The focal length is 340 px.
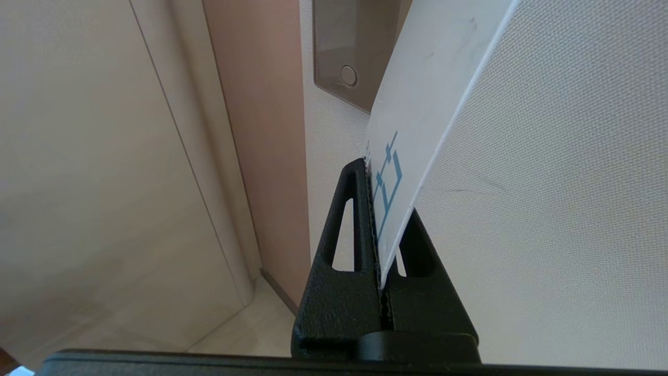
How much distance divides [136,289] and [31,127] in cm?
38.7

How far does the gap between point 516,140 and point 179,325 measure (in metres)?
0.905

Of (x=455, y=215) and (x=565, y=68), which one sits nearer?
(x=565, y=68)

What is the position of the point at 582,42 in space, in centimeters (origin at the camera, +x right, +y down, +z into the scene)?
(11.0, -6.5, 14.8)

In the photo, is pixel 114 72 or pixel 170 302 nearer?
pixel 114 72

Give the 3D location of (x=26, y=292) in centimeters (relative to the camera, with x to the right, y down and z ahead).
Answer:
(-49.3, 16.5, 53.5)

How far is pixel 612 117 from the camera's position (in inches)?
6.05

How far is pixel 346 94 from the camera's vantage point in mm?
249

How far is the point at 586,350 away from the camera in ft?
0.748

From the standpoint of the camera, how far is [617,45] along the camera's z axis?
0.460 feet

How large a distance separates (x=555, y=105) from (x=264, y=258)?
2.986 feet

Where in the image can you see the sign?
(423,98)

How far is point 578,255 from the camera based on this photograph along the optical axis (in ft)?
0.655

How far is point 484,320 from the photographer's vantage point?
29.3 cm

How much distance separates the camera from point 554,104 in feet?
0.553

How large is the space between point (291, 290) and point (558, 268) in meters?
0.810

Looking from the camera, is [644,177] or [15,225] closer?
[644,177]

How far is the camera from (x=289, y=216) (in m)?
0.688
